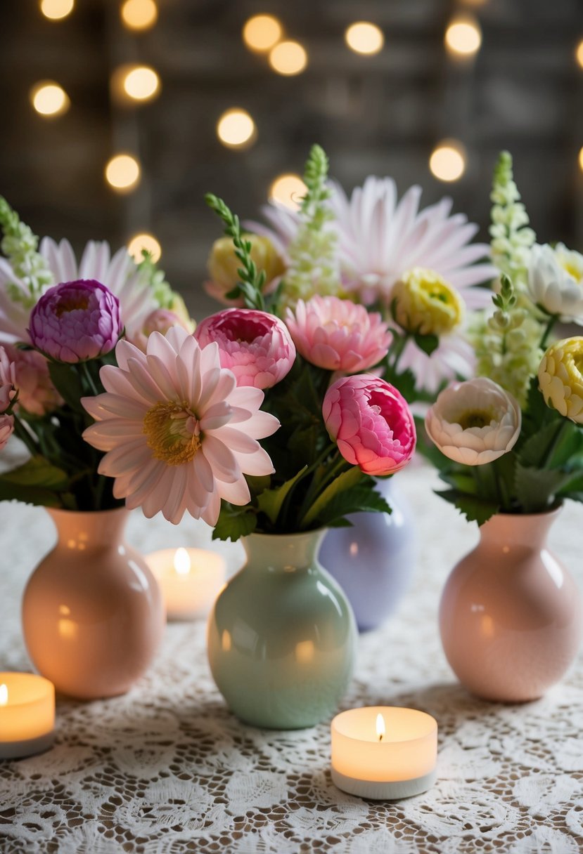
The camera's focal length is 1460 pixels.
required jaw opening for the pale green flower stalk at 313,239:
1.9 cm.
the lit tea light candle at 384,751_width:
3.8 cm.
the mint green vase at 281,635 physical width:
6.4 cm.
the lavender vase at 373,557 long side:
7.8 cm.
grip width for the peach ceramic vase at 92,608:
6.4 cm.
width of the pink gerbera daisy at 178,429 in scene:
7.8 cm.
